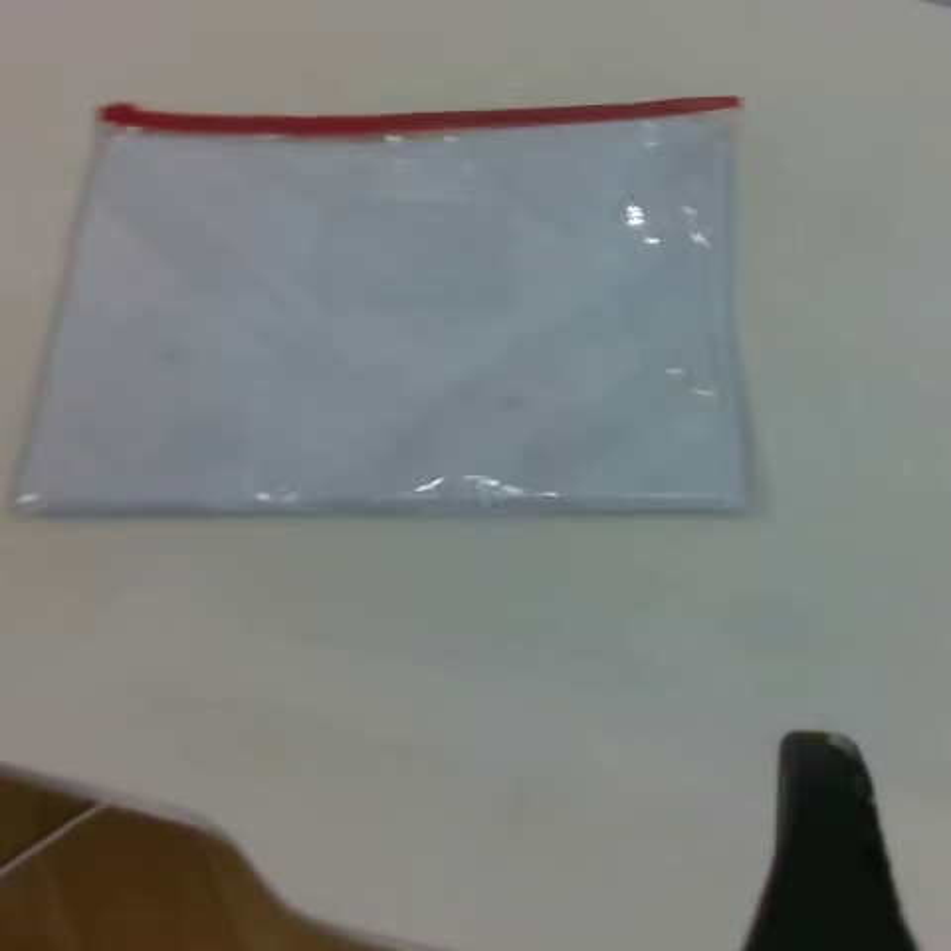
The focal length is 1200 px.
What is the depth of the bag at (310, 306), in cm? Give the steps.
Physical size ≈ 31.3 cm
Endpoints: (57, 307), (731, 305)
Size in pixels = √((731 − 57)² + (307 − 305)²) = 674 px
Distance = focal length × physical size / size in pixels = 1200 × 31.3 / 674 = 55.7 cm
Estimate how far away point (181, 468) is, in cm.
51.9
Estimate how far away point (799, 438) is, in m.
0.553
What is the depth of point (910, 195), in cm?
63.6
